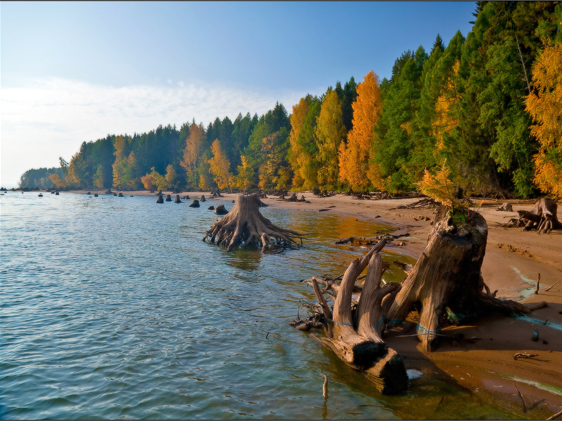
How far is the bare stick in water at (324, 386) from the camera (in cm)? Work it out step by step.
Opposite edges: (322, 372), (325, 399)
Physical size ≈ 38.5 cm
Apparent size = sqrt((325 - 322)^2 + (399 - 372)^2) = 27 px
Focal length ≈ 320 px
Distance from the camera = focal length * physical size / apparent size = 320 * 38.5 / 27 = 456.3 cm
